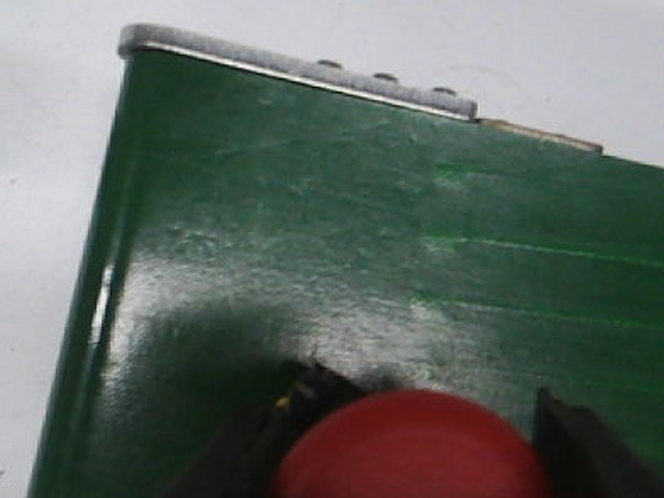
Q1. what depth is point (617, 261) at
Use cm. Digits only.
A1. 19.3

Q2. So how far is the green belt at pixel (541, 293) from point (278, 117) in cm? Digits only.
A2. 7.2

Q3. Which is the closer of the two, point (187, 253) or point (659, 131)?
A3. point (187, 253)

Q4. Of point (278, 117) and point (327, 422), which sits deeper in the scene?
A4. point (278, 117)

Q5. I'd like to know how much farther point (471, 38) is than the green belt at pixel (541, 293) from where the camera is. Use cm. Digits only.
A5. 8.0

